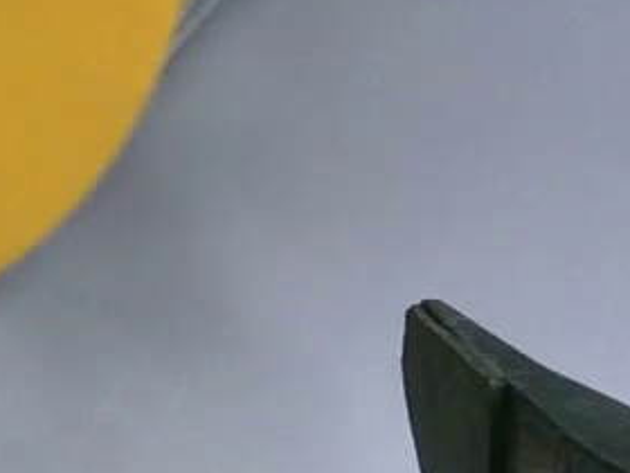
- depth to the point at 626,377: 41.7 cm
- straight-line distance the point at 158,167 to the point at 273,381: 19.2 cm
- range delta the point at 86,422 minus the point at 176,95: -16.4 cm
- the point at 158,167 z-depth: 58.2 cm
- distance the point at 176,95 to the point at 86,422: 25.9 cm
